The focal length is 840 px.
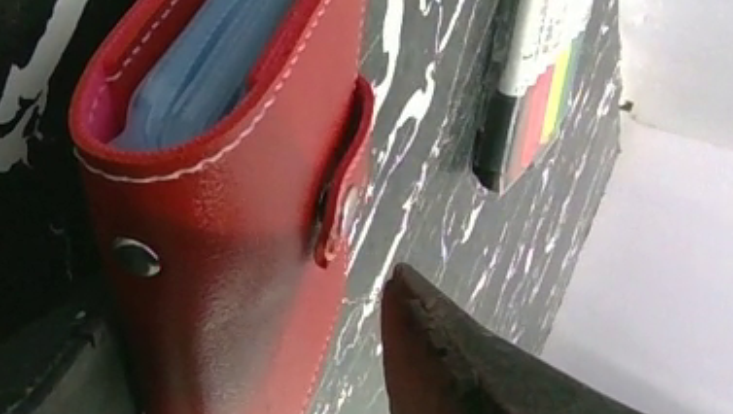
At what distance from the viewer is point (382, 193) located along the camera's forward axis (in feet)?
0.846

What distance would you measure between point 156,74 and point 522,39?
22.8 cm

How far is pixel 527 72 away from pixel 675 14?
0.357 meters

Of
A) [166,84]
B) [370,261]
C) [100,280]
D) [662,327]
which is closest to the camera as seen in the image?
[166,84]

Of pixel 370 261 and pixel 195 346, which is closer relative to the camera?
pixel 195 346

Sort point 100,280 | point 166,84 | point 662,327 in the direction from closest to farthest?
point 166,84 < point 100,280 < point 662,327

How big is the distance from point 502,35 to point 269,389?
0.681ft

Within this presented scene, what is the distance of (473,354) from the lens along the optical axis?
100 mm

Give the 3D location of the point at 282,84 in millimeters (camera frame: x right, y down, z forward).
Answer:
(-10, -15, 101)

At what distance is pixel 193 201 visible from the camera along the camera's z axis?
9.3 cm

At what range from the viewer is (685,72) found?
74.4 centimetres

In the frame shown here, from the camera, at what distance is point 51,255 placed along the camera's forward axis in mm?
126

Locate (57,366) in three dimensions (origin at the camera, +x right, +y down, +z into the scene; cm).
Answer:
(-3.5, 1.8, 9.2)

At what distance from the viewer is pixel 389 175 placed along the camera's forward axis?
261 millimetres

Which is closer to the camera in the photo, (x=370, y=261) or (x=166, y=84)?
(x=166, y=84)

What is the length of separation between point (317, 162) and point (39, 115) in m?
0.042

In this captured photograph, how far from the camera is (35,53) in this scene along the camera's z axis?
10.8cm

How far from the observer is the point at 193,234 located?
97mm

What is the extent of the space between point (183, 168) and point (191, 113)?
0.047 ft

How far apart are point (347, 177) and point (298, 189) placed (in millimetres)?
21

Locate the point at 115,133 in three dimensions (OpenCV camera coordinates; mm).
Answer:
(-30, -9, 97)

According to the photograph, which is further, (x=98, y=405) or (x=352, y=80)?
(x=352, y=80)

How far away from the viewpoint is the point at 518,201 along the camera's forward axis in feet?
1.548
